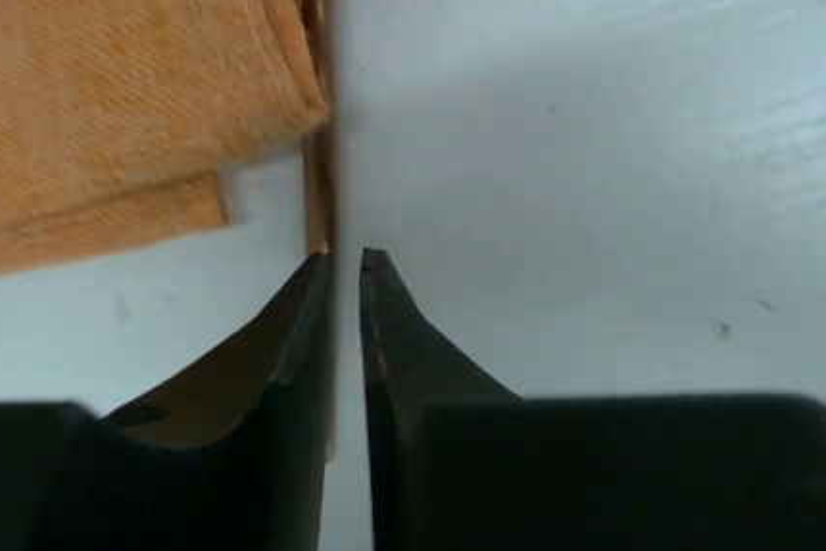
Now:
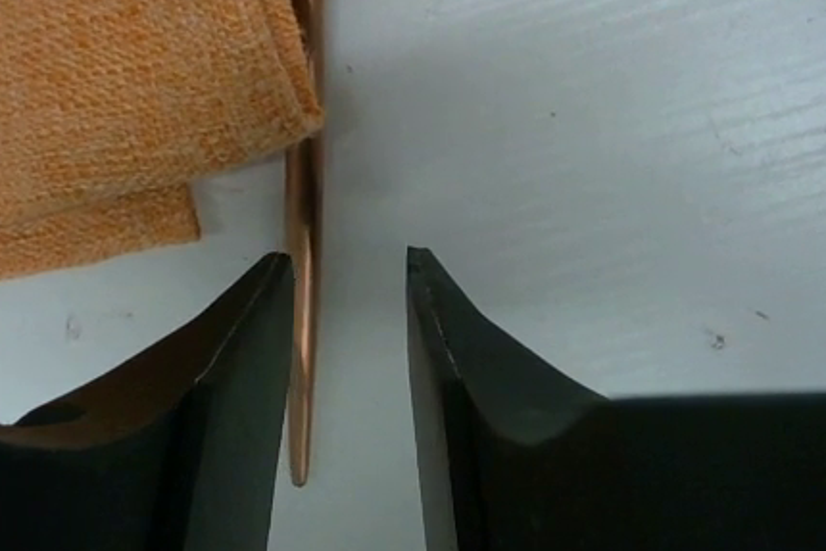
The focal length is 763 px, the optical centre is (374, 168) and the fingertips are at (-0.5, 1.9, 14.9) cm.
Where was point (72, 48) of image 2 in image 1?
[110, 54]
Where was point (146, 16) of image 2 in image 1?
[171, 23]
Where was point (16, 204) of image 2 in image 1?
[65, 193]
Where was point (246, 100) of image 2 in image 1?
[254, 96]
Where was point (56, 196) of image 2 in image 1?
[99, 186]
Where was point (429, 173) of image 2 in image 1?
[436, 169]
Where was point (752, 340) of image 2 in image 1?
[756, 329]
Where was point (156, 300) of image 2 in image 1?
[193, 285]
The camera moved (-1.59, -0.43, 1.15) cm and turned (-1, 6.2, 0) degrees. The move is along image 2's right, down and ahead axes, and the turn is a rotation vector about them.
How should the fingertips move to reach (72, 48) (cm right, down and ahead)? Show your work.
Match in image 1: (110, 54)
Lens distortion: small
With the camera's turn undone = (110, 54) rotated by (1, -6.2, 0) degrees = (13, 35)
Parallax in x = 13 − 72 = -59 px
Pixels from centre = 13 − 374 = -361 px
Depth = (focal length × move right − pixels from centre × move ahead) ÷ parallax = (763 × (-1.59) − (-361) × 1.15) ÷ (-59) = (-1213.17 − (-415.15)) ÷ (-59) = -798.02 ÷ (-59) = 13.5 cm
Right of the camera = (x − centre x) × depth ÷ focal length = (72 − 374) × 13.5 ÷ 763 = -5.3 cm
Down from the camera = (y − centre y) × depth ÷ focal length = (48 − 168) × 13.5 ÷ 763 = -2.1 cm
From the fingertips = (right, down, depth) − fingertips = (-5.3, -2.1, 13.5) − (-0.5, 1.9, 14.9) = (-4.8, -4.0, -1.4) cm
Would closing now pinch that exact spot? no
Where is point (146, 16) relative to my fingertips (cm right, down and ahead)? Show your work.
Match in image 1: (171, 23)
Lens distortion: small
With the camera's turn undone = (171, 23) rotated by (1, -6.2, 0) degrees = (79, 4)
Parallax in x = 79 − 146 = -67 px
Pixels from centre = 79 − 374 = -295 px
Depth = (focal length × move right − pixels from centre × move ahead) ÷ parallax = (763 × (-1.59) − (-295) × 1.15) ÷ (-67) = (-1213.17 − (-339.25)) ÷ (-67) = -873.92 ÷ (-67) = 13.0 cm
Right of the camera = (x − centre x) × depth ÷ focal length = (146 − 374) × 13.0 ÷ 763 = -3.9 cm
Down from the camera = (y − centre y) × depth ÷ focal length = (16 − 168) × 13.0 ÷ 763 = -2.6 cm
From the fingertips = (right, down, depth) − fingertips = (-3.9, -2.6, 13.0) − (-0.5, 1.9, 14.9) = (-3.4, -4.5, -1.9) cm
Would closing now pinch that exact spot? no
